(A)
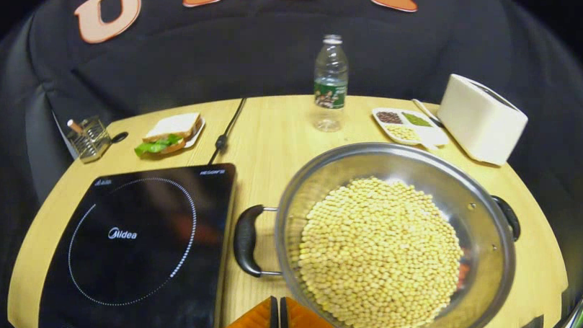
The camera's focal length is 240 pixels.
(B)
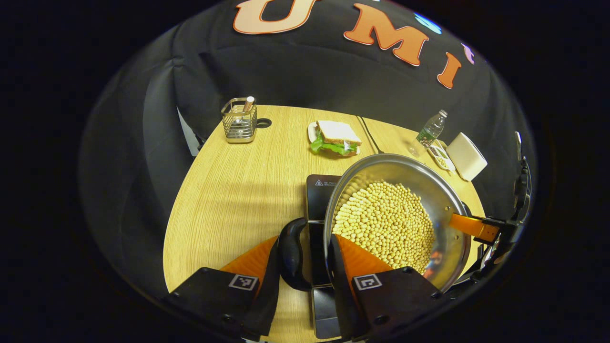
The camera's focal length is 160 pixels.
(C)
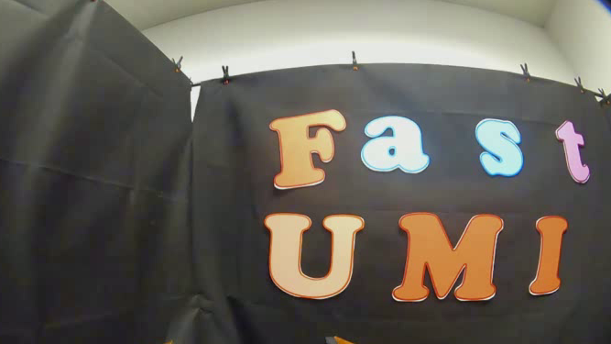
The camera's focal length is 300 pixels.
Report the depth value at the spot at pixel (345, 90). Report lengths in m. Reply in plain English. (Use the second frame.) The camera is 0.452 m from the spot at pixel (345, 90).
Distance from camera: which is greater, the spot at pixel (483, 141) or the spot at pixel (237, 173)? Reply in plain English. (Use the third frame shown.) The spot at pixel (237, 173) lies farther out.
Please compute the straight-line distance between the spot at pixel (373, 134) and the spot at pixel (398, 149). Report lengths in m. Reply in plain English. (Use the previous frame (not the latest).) I get 0.091 m.
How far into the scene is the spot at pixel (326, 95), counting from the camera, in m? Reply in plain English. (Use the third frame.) About 1.092 m from the camera.
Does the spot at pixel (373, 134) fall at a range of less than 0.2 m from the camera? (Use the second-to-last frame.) No
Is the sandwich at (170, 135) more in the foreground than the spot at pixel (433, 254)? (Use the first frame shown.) No
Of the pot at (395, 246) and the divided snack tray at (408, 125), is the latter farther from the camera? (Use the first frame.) Yes
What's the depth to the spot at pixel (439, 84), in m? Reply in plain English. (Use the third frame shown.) It's 0.994 m away.
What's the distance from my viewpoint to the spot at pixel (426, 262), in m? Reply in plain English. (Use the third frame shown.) It's 0.791 m away.
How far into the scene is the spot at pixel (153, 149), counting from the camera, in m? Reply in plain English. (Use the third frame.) Maybe 0.870 m.
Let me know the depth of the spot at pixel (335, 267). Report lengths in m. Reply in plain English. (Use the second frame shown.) Its depth is about 0.077 m.
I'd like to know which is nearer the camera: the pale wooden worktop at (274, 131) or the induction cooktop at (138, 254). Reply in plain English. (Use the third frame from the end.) Should be the induction cooktop.
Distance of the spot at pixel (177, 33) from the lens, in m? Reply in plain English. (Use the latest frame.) The depth is 1.879 m.
